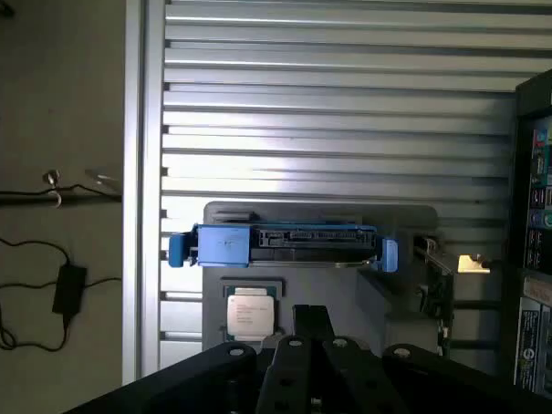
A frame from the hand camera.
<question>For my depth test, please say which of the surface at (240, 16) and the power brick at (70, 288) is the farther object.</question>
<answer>Farther: the power brick at (70, 288)</answer>
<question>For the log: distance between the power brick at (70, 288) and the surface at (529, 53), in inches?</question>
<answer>Best guess: 52 in.</answer>
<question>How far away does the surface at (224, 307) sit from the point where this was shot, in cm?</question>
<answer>Depth: 34 cm.</answer>
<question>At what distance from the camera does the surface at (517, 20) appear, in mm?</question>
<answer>327 mm from the camera.</answer>
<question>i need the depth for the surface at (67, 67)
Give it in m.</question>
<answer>Estimated at 1.19 m.</answer>
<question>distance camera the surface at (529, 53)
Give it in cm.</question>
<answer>Around 33 cm.</answer>
